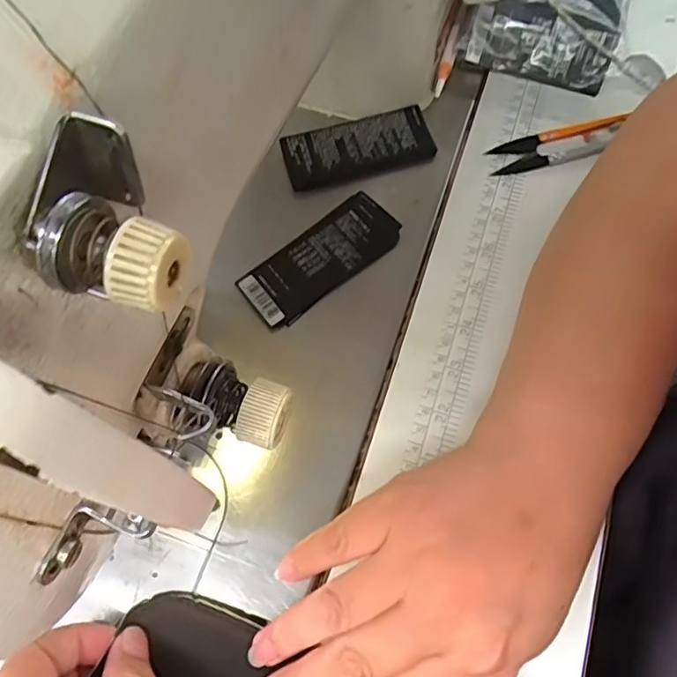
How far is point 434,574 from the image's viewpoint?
0.702ft

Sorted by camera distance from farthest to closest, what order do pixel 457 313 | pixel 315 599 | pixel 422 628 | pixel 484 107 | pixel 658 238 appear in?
pixel 484 107 → pixel 457 313 → pixel 658 238 → pixel 315 599 → pixel 422 628

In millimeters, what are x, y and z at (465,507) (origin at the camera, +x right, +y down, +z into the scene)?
(50, 66, 225)

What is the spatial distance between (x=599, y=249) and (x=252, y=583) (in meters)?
0.226

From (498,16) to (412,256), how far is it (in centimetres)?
16.2

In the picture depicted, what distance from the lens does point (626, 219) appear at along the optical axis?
0.270m

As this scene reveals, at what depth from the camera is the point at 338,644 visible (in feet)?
0.736

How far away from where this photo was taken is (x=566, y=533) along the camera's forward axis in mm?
228

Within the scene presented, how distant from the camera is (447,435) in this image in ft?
0.969

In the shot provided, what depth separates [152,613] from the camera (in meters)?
0.262

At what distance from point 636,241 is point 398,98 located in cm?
17.0

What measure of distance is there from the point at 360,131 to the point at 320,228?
0.071m

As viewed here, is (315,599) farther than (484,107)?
No

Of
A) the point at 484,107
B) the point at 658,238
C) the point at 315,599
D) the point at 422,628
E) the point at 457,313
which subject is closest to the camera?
the point at 422,628

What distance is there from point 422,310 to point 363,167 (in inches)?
3.80

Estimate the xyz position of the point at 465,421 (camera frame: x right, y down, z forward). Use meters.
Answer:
(0.065, 0.043, 0.296)

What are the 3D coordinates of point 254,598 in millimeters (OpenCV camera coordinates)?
(-38, 119, 265)

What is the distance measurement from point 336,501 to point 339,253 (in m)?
0.136

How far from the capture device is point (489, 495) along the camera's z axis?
22.8cm

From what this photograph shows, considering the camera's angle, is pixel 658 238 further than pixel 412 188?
No

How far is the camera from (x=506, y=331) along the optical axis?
0.316 m

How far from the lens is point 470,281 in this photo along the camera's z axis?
0.326 metres

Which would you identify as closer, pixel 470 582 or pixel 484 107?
pixel 470 582
